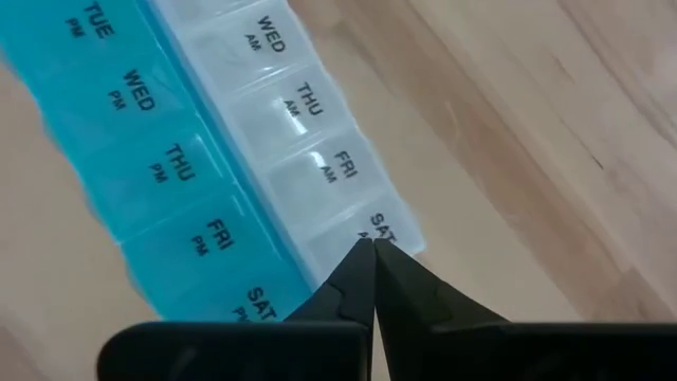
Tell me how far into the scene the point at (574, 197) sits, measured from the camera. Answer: 184 mm.
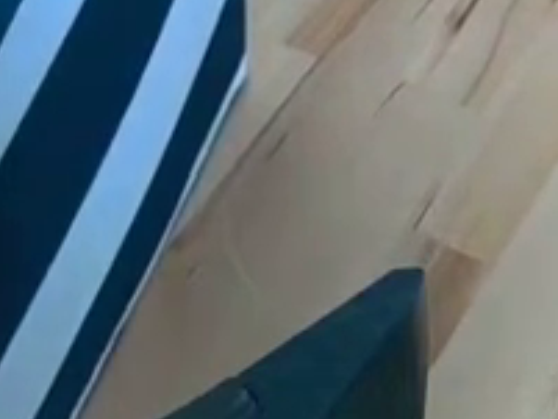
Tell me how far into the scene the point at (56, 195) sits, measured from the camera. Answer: 235 mm.
